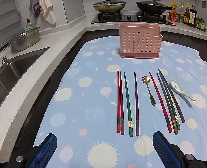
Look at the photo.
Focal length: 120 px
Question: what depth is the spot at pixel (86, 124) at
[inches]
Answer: 10.8 in

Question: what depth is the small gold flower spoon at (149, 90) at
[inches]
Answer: 13.4 in

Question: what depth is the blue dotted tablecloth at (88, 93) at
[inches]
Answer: 14.0 in

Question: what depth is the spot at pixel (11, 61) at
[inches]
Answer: 24.2 in

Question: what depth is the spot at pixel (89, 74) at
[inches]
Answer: 16.9 in

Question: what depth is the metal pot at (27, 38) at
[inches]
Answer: 26.3 in

